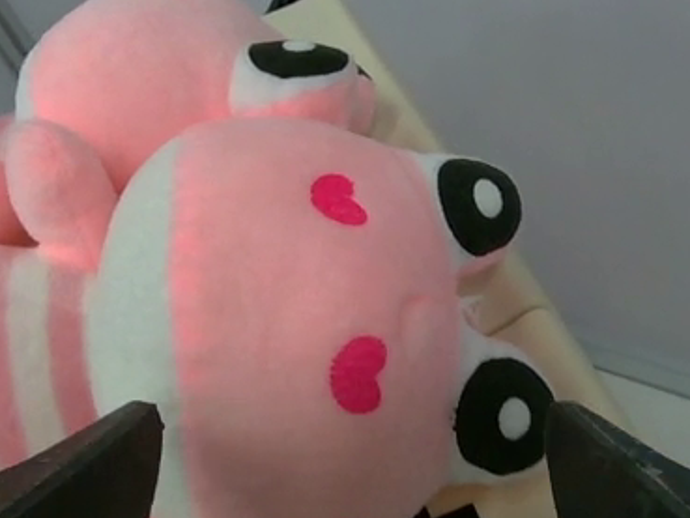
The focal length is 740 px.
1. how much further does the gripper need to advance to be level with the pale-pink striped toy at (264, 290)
Roughly 2.1 centimetres
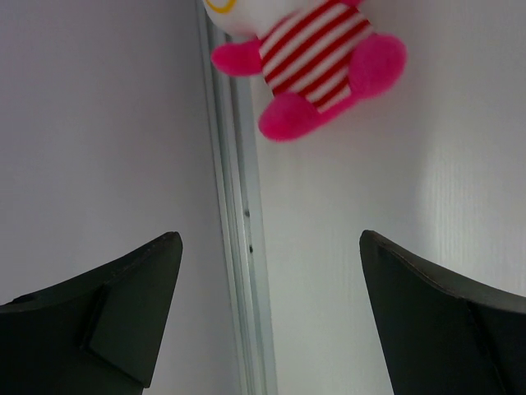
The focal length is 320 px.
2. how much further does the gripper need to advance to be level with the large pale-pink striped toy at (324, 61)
Roughly 13.4 centimetres
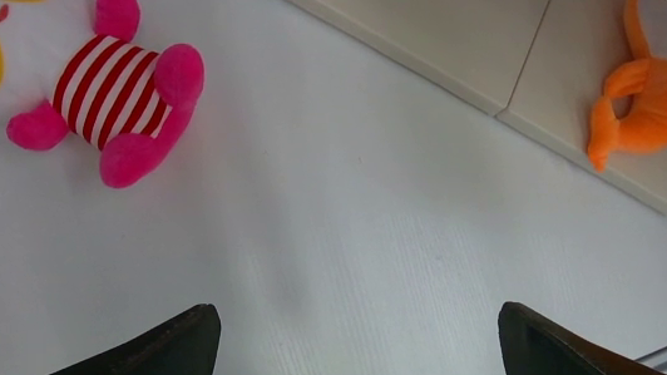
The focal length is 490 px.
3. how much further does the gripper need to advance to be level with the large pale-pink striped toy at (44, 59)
Roughly 23.1 centimetres
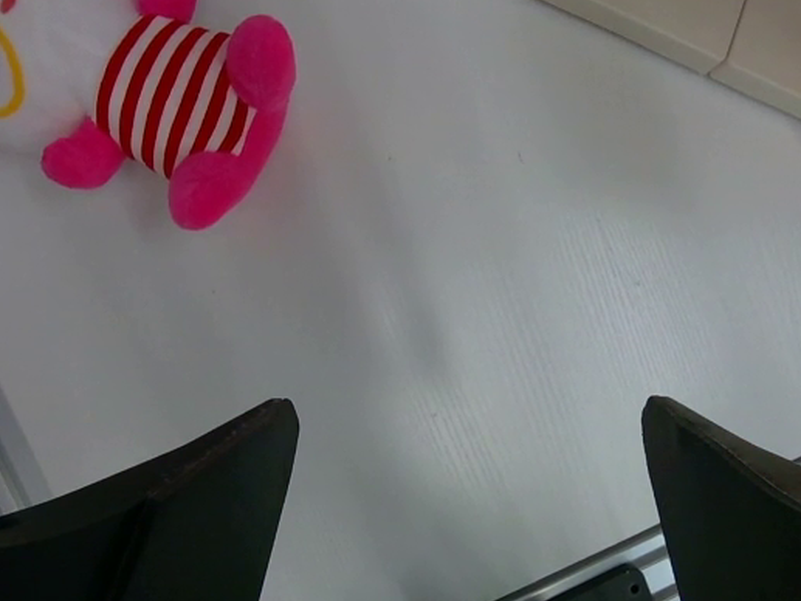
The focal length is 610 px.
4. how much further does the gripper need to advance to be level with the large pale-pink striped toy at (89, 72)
Roughly 21.0 centimetres
